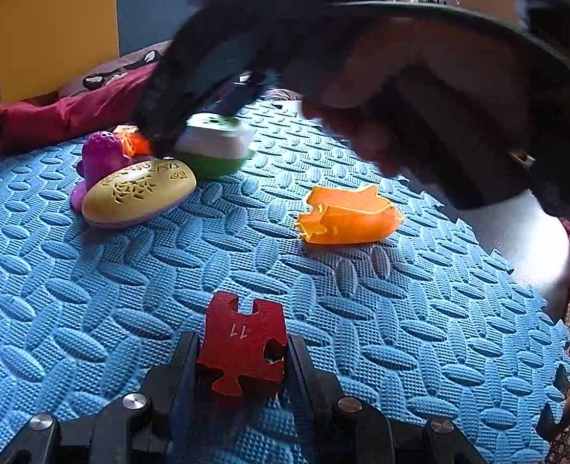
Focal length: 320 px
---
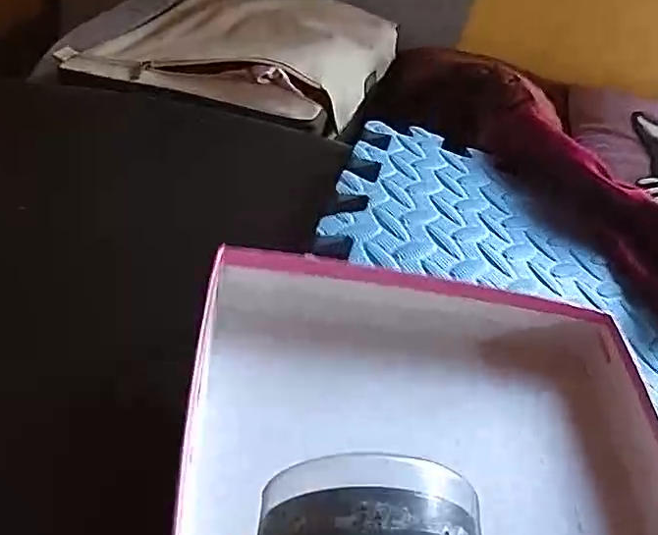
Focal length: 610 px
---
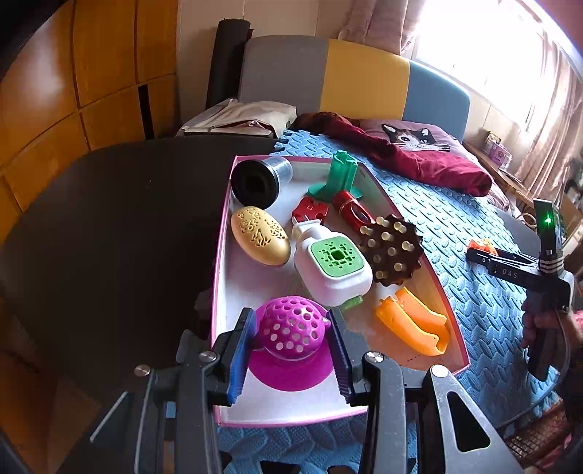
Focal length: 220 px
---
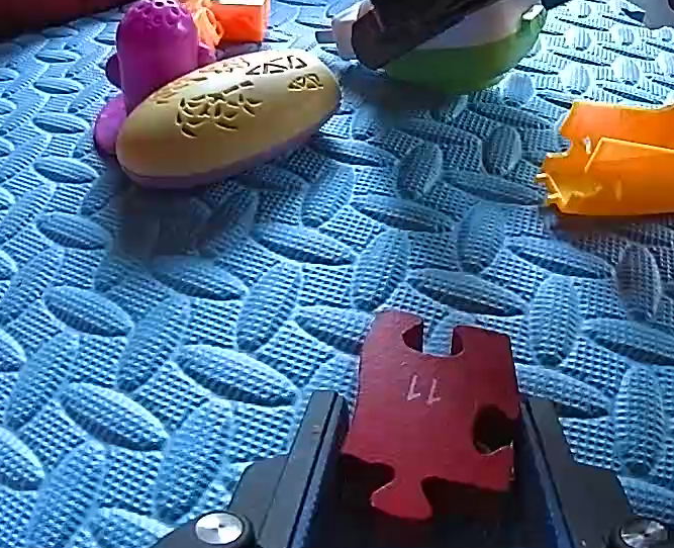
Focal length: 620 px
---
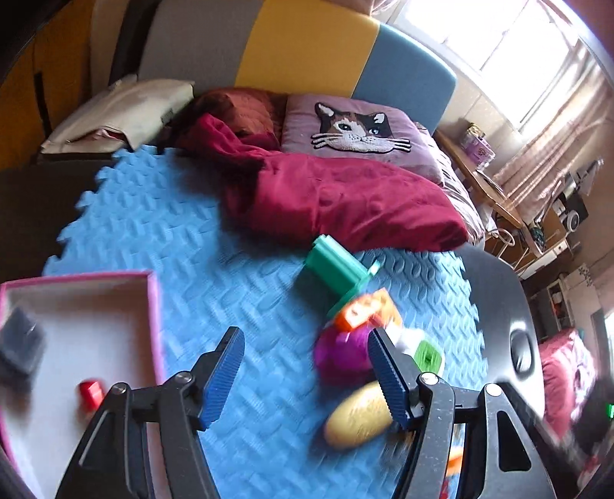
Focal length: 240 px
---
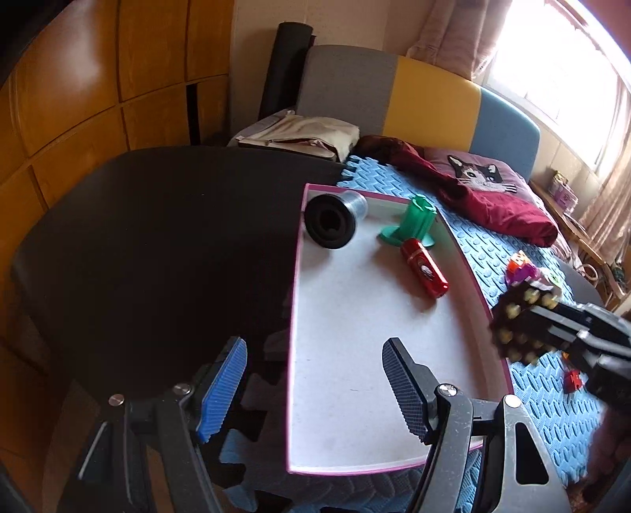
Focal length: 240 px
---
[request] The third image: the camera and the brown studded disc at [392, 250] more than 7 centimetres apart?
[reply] yes
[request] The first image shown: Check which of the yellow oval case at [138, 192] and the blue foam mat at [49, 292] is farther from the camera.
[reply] the yellow oval case
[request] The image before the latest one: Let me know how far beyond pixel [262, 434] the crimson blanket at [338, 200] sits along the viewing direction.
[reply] approx. 10 centimetres
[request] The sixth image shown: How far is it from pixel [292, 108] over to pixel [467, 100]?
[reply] approx. 76 centimetres
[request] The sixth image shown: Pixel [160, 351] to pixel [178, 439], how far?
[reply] approx. 17 centimetres
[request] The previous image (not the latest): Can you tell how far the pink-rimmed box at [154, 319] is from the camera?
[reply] approx. 13 centimetres
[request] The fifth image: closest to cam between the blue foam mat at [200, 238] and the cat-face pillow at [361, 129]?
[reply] the blue foam mat
